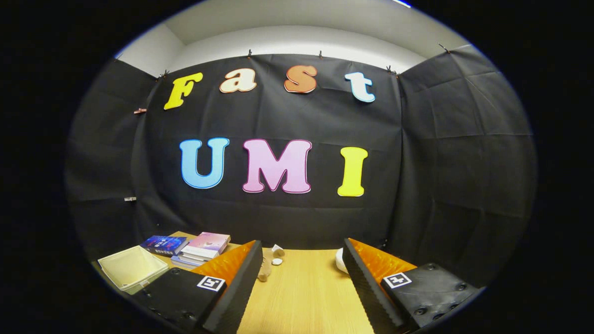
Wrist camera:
> Is the surface at (288, 244) in excess of 2000 mm from the lens?
No
> what is distance between the surface at (288, 244) and the surface at (293, 135)
In millimeters, please.
Roughly 691 mm
> The surface at (299, 180) — depth (millimeters)?
Roughly 844 mm
> Estimate, in the real 3D scene, the distance from the surface at (321, 91) to the surface at (314, 130). In millimeters, please.
Roughly 295 mm
> Looking at this photo, what's the depth of the surface at (293, 135) (millimeters)?
Roughly 855 mm
> Distance between the surface at (299, 180) and the surface at (360, 185) please
In millimeters, please.
Roughly 352 mm
